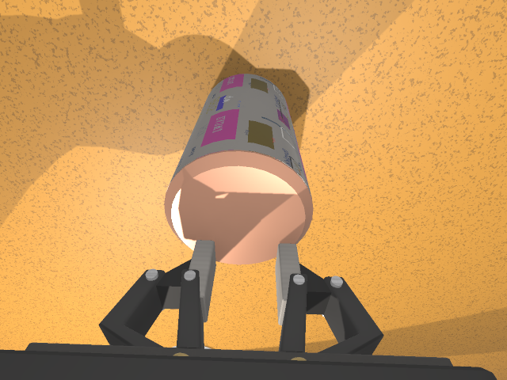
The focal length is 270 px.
Input: Q: lateral offset of the can from the end effector's fingertips.
Output: 0.1 centimeters left
Input: Which way should I jog the tool to line it up with the point at (375, 203), left or right?
(A) right
(B) left
Output: (A)
Input: Looking at the image, is the point at (352, 80) situated on the gripper's left or right?
(A) right
(B) left
Output: (A)
Input: In which lateral direction, left or right, does the point at (503, 212) sit relative to the gripper?
(A) left
(B) right
Output: (B)
Input: Compute the distance along the gripper's forward axis from the finger tips to the point at (375, 203).
(A) 23.1 centimeters
(B) 6.8 centimeters
(C) 42.4 centimeters
(D) 12.5 centimeters
Output: (D)
